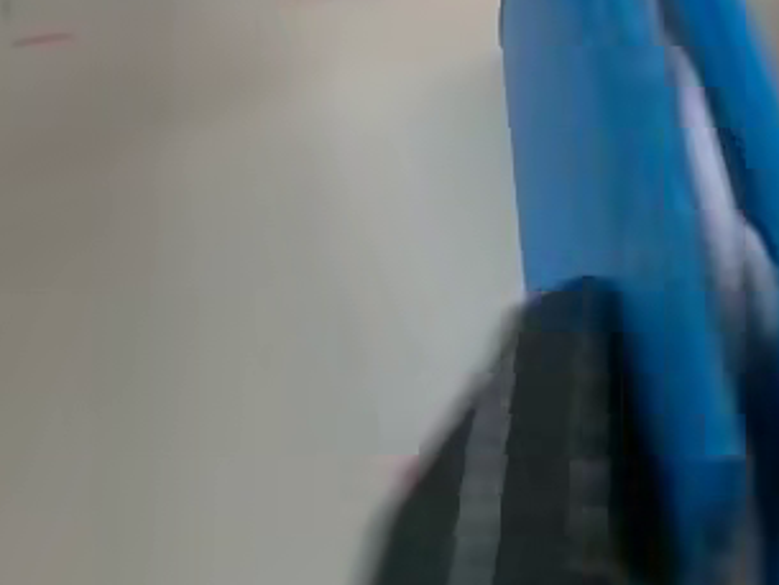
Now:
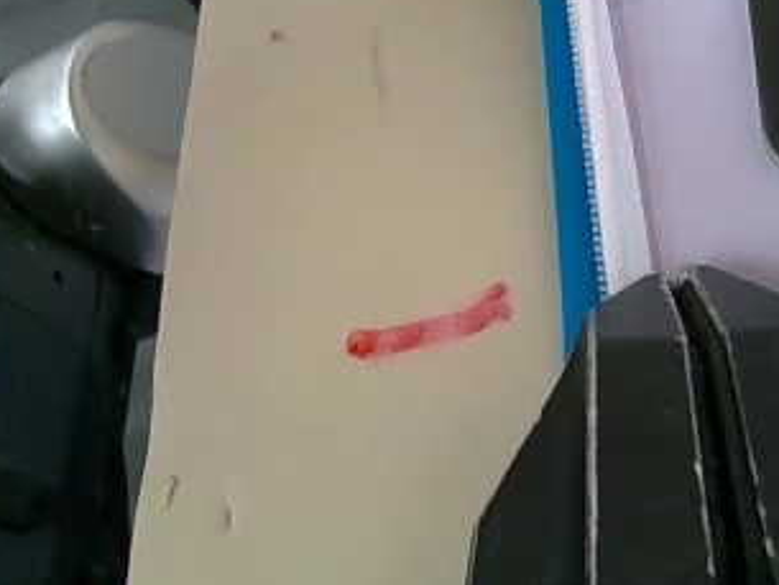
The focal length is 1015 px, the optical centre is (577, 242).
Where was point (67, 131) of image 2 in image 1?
out of view
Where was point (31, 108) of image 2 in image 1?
out of view
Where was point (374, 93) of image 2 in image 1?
out of view
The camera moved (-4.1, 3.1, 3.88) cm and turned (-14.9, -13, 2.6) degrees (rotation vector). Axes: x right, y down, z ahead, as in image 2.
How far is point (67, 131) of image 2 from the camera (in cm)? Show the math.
Match in image 1: out of view, so can't triangulate
Estimated depth ≈ 31.6 cm
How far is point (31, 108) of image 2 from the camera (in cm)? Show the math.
Match in image 1: out of view, so can't triangulate
Estimated depth ≈ 31.8 cm
